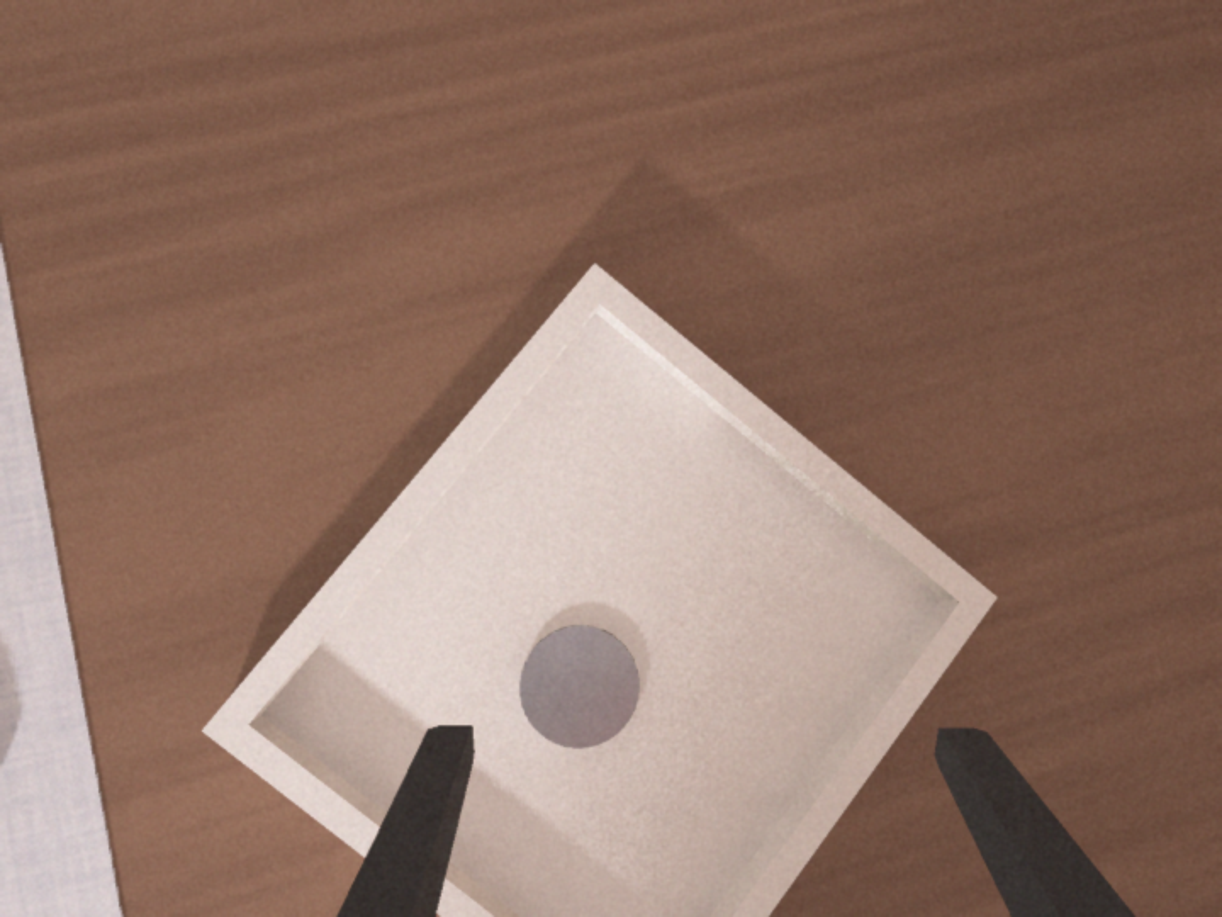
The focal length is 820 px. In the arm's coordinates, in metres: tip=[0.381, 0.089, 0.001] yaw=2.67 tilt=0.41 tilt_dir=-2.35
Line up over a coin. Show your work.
Coin: at (579, 686)
Going straight down, the gripper lands at: (640, 660)
Gap right in the picture ≈ -0.012 m
Gap up in the picture ≈ -0.004 m
Picture right, in the arm's axes = (cos(yaw), sin(yaw)) = (cos(2.67), sin(2.67)) = (-0.891, 0.454)
Picture up, in the arm's axes = (-sin(yaw), cos(yaw)) = (-0.454, -0.891)
Move = gap right * picture right + gap up * picture up = -0.012 * (-0.891, 0.454) + (-0.004) * (-0.454, -0.891) = (0.013, -0.002) m
Goal = tip + move = (0.381, 0.089) + (0.013, -0.002) = (0.394, 0.087) m
Distance to move = sqrt(0.013^2 + (-0.002)^2) = 0.013 m
Already lined up (within 0.02 m)? 0.013 < 0.02, so yes
